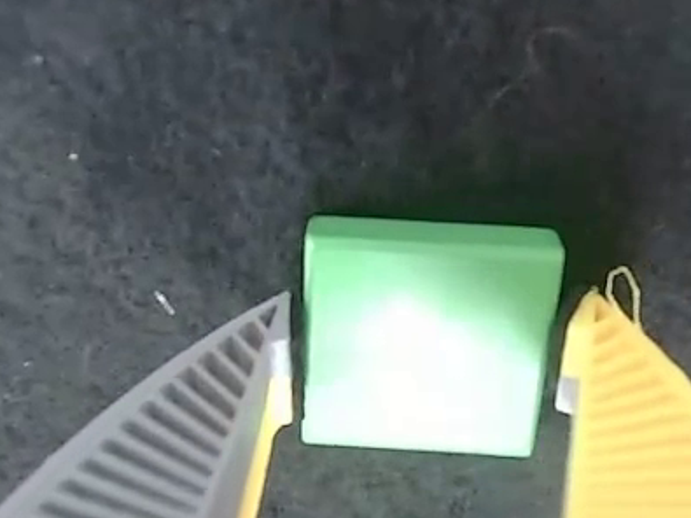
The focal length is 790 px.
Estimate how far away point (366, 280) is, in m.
0.11
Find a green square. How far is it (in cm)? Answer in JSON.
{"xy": [429, 314], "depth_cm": 11.2}
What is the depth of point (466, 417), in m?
0.12
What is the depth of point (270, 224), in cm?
11.9
